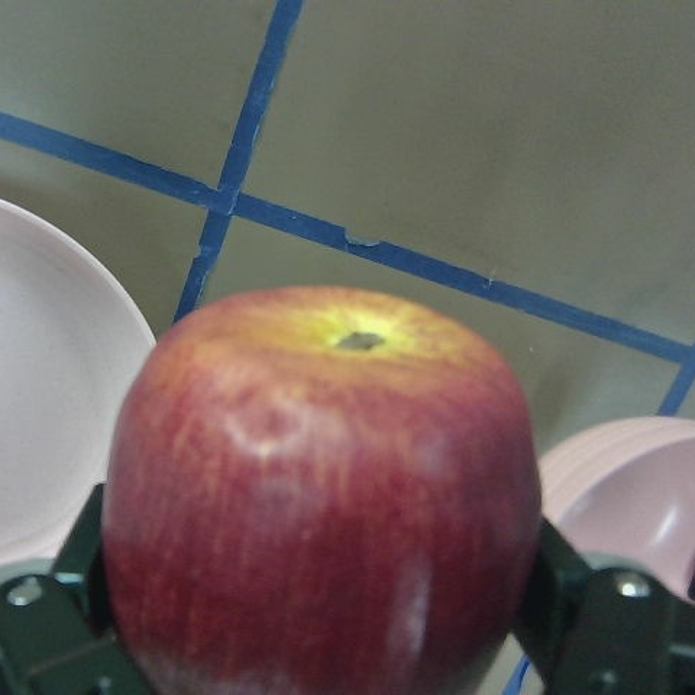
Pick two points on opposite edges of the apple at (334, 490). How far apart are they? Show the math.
Actual size ≈ 7.5 cm
Endpoints: (106, 490), (539, 490)
Size in pixels = 539 - 106 = 433 px
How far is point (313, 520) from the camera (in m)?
0.096
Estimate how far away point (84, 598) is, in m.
0.111
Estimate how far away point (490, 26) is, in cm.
27.9
